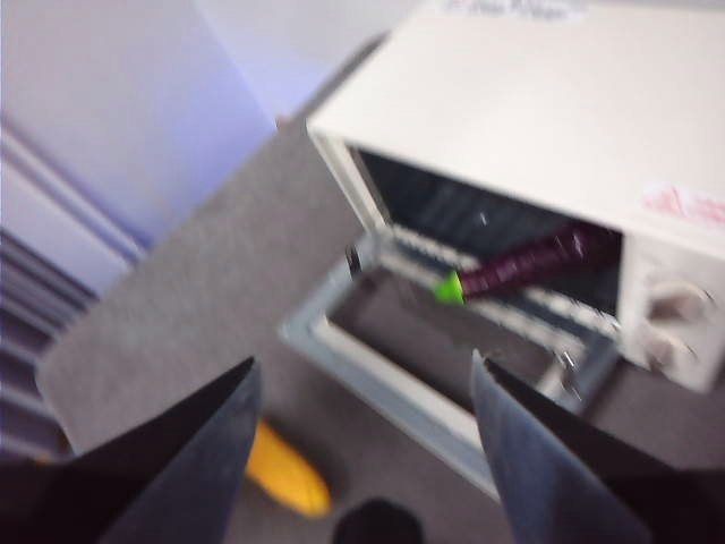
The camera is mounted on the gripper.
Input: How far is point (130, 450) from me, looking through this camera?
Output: 66 mm.
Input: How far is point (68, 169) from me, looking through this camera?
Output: 1207 mm.
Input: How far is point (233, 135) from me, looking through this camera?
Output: 1470 mm.
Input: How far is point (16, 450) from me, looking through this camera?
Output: 1479 mm.
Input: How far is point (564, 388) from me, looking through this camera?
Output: 423 mm.
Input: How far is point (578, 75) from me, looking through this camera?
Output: 375 mm.
